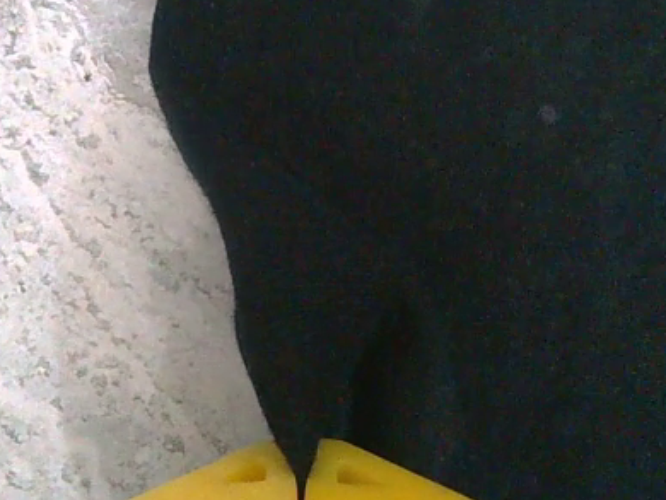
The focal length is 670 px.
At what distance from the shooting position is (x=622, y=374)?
128 mm

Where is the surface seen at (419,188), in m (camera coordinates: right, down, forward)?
(0.016, -0.011, 0.124)

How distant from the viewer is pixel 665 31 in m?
0.130

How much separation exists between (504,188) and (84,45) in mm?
80

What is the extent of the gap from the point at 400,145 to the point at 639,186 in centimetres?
4.6

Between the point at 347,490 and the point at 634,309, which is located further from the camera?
the point at 634,309

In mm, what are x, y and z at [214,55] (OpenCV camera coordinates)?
(-22, -35, 119)

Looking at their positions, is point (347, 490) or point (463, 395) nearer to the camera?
point (347, 490)

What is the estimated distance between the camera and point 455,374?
0.125 metres

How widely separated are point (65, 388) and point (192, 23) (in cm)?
6.8

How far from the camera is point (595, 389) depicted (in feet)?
0.418

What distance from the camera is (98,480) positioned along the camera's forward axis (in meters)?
0.112

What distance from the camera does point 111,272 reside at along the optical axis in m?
0.115

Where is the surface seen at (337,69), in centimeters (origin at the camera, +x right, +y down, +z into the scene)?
(0.1, -3.3, 12.3)

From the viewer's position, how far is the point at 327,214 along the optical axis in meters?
0.122

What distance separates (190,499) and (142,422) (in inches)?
1.77

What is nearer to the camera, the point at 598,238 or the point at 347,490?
the point at 347,490

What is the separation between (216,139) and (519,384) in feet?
0.234

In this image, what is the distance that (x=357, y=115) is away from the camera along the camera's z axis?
12.3 centimetres

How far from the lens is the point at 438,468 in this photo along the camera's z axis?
0.120m

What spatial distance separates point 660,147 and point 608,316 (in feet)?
0.110
